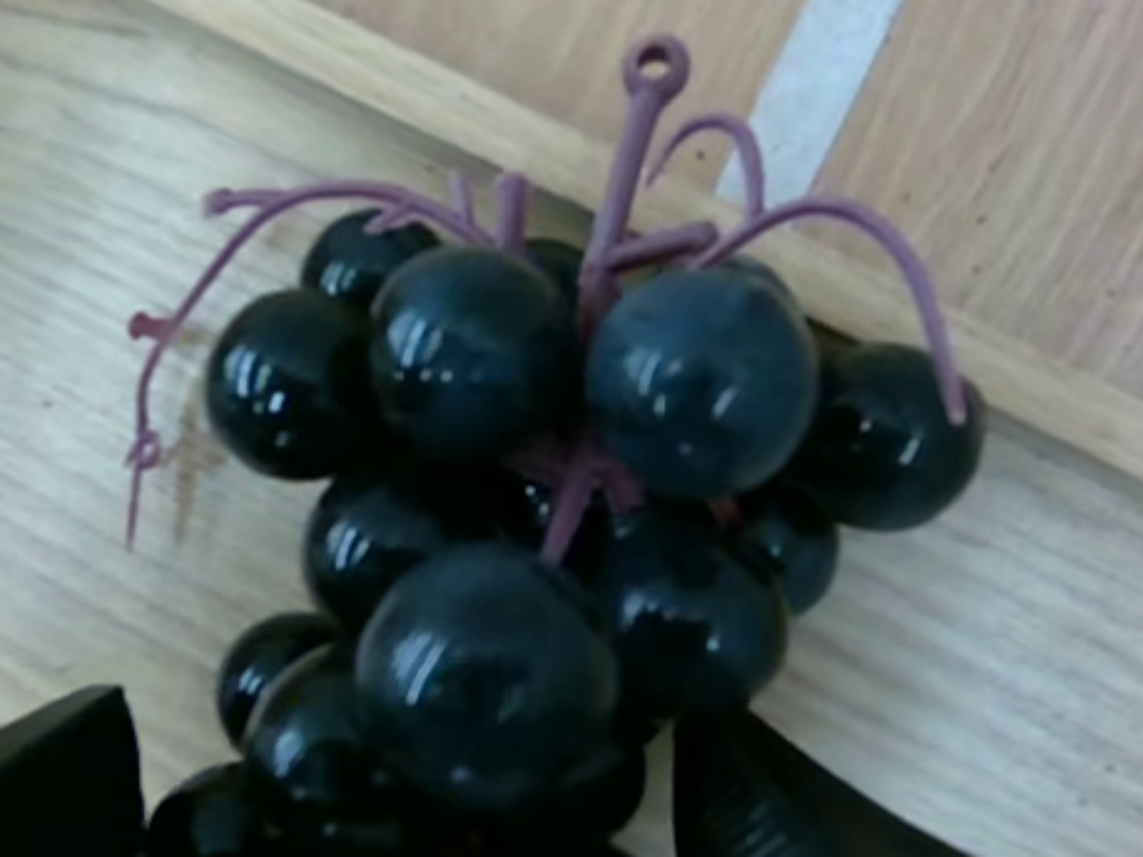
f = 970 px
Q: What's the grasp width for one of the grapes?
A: 0.021 meters.
